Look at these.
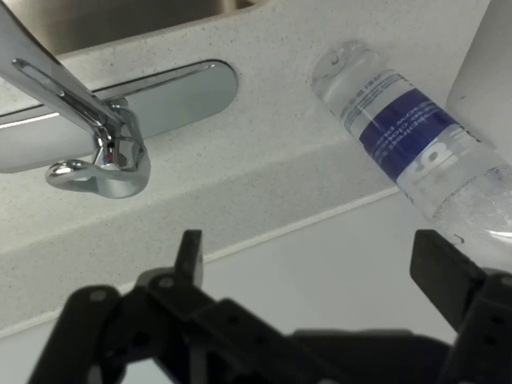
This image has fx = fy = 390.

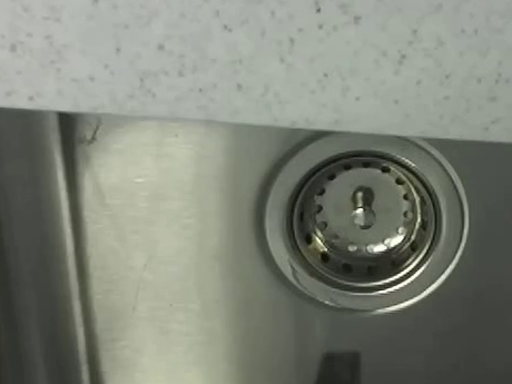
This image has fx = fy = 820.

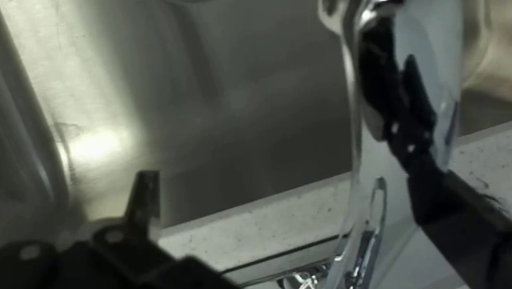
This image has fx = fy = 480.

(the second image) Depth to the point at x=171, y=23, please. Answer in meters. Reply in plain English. Relative to the camera, the point at x=171, y=23 sits at a depth of 0.274 m.
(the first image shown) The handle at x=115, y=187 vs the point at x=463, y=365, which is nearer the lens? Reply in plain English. Between the handle at x=115, y=187 and the point at x=463, y=365, the lens is nearest to the point at x=463, y=365.
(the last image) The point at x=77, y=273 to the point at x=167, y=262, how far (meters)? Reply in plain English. A string stretched from the point at x=77, y=273 to the point at x=167, y=262 would measure 0.025 m.
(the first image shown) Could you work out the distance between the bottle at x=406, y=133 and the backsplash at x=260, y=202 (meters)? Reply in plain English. The 3D distance between the bottle at x=406, y=133 and the backsplash at x=260, y=202 comes to 0.180 m.
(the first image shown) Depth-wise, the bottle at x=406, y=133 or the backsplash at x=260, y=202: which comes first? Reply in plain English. Of the bottle at x=406, y=133 and the backsplash at x=260, y=202, the lower depth value goes to the bottle.
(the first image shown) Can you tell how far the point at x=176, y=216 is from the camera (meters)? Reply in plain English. The point at x=176, y=216 has a depth from the camera of 0.463 m.
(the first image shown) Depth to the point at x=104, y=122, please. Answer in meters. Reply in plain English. The camera sees the point at x=104, y=122 at a depth of 0.296 m.
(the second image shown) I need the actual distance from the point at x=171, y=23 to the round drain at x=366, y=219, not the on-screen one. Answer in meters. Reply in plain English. The segment joining the point at x=171, y=23 and the round drain at x=366, y=219 has a length of 0.238 m.
